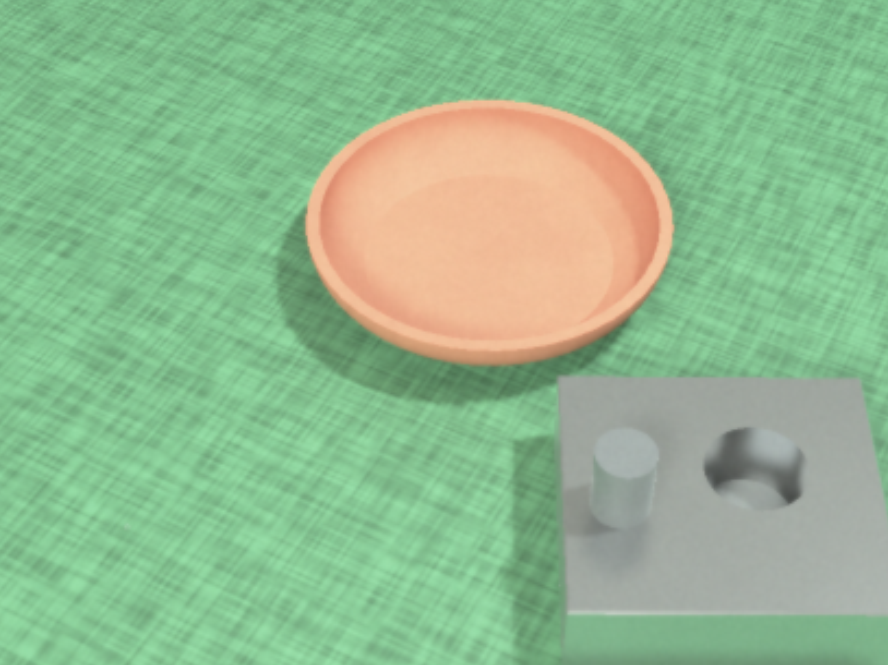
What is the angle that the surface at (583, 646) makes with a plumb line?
approximately 0°
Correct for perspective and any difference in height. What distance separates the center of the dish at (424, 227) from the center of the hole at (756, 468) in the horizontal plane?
approximately 11.9cm
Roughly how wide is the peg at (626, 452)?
approximately 1.5cm
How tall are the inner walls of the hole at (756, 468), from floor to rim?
approximately 2.2cm
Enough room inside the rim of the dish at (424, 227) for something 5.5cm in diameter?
yep
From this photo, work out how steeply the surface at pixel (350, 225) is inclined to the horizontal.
approximately 39°
